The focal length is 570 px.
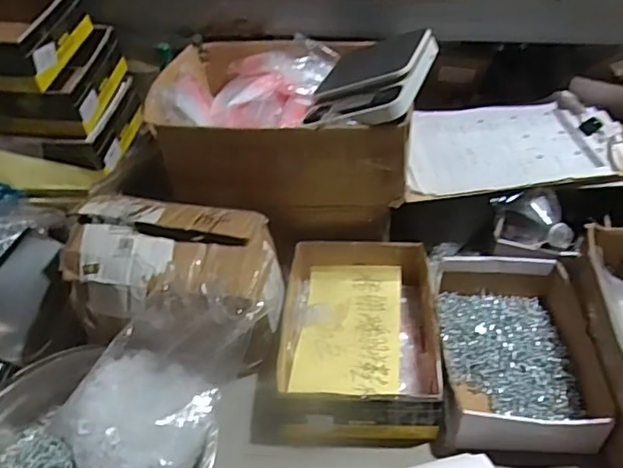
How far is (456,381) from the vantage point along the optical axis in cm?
66.7

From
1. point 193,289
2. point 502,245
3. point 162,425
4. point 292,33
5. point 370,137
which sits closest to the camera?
point 162,425

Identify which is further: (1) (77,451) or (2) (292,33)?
(2) (292,33)

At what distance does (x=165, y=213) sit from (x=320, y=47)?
37.8cm

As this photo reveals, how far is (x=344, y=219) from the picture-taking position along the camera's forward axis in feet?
2.489

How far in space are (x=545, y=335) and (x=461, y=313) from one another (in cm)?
10.6

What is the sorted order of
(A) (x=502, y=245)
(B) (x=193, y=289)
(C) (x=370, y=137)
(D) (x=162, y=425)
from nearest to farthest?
1. (D) (x=162, y=425)
2. (B) (x=193, y=289)
3. (C) (x=370, y=137)
4. (A) (x=502, y=245)

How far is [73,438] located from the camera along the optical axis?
554 millimetres

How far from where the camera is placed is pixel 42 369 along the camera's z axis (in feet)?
2.053

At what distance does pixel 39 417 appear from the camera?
2.056 ft

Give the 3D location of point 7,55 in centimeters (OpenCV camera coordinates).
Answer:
(-37.6, -22.2, 73.1)

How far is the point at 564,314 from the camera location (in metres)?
0.703

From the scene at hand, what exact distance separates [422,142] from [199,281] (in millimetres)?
444

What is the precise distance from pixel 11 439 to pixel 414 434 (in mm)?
413

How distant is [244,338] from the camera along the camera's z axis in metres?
0.572

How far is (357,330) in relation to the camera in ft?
2.298

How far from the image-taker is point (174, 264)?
61.6 cm

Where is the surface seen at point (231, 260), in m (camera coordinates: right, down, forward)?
(-0.087, 0.029, 0.624)

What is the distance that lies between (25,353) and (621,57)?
998 mm

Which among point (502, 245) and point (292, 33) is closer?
point (502, 245)

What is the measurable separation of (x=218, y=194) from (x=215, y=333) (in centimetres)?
22.8

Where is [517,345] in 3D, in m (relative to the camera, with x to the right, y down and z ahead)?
(0.251, 0.135, 0.681)

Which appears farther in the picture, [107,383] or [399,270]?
[399,270]
